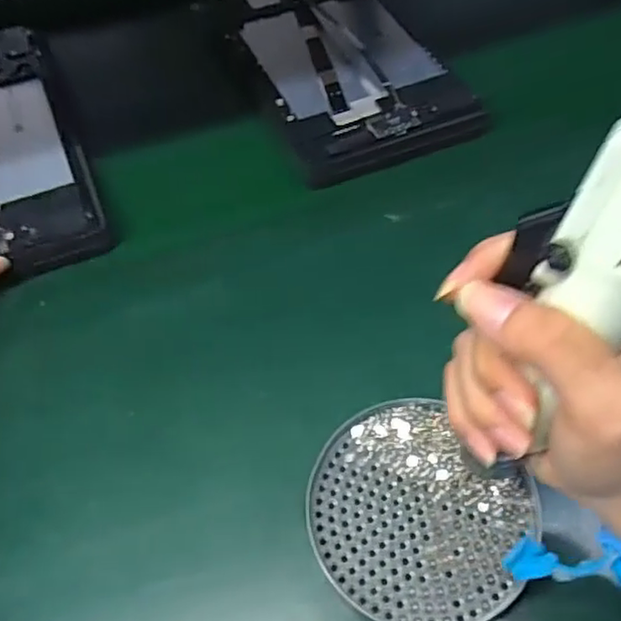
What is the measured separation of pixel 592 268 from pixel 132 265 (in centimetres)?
31.3

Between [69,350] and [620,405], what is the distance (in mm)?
314

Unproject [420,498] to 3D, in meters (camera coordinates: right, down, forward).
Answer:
(0.057, 0.096, 0.322)

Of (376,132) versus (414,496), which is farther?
(376,132)

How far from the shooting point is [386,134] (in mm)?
466

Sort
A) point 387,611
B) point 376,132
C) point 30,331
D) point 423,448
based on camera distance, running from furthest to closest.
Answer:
point 376,132 → point 30,331 → point 423,448 → point 387,611

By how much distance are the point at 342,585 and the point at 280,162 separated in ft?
0.965

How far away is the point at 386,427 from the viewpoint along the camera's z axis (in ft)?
1.118

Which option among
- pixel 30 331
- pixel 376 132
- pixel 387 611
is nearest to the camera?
pixel 387 611

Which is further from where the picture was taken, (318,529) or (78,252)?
(78,252)

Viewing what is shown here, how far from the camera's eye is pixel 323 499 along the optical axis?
325mm

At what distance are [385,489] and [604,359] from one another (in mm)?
166

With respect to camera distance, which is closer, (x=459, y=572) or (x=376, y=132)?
(x=459, y=572)

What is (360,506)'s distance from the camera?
1.056 ft

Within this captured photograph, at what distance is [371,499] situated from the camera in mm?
323

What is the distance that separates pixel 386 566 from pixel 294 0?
47.8 cm

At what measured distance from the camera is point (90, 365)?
0.387 metres

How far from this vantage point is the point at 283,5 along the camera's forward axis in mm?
562

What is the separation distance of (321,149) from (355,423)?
0.217 metres

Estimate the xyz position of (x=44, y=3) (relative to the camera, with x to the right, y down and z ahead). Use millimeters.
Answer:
(-336, -388, 816)

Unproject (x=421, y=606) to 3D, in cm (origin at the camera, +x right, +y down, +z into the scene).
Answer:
(5.2, 13.8, 29.4)

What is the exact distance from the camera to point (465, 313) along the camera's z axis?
8.26 inches

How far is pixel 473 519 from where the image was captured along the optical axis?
0.316 m
